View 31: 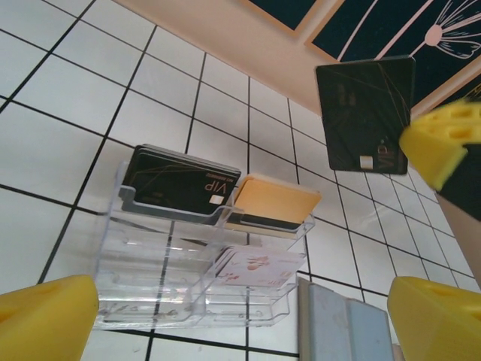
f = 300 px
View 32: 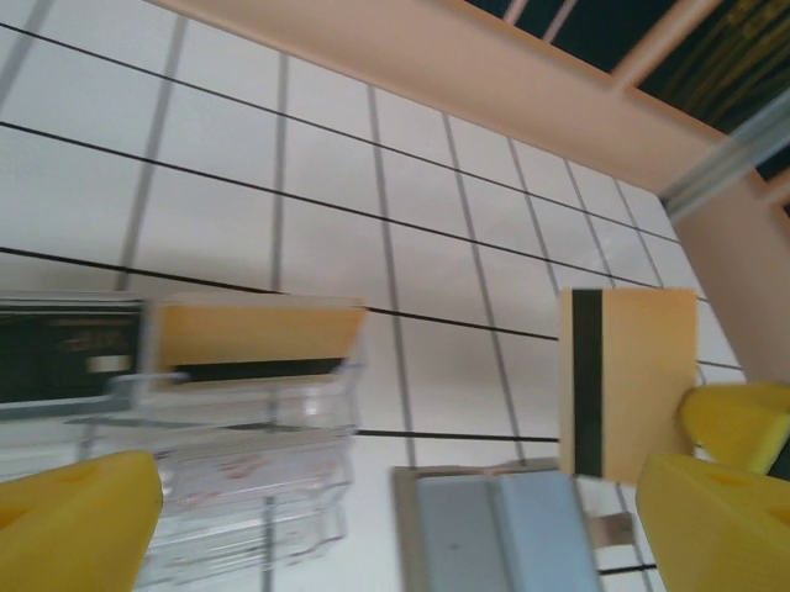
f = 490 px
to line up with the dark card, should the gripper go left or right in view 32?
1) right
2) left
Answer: 2) left
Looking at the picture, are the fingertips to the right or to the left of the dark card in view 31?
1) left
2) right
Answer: 1) left
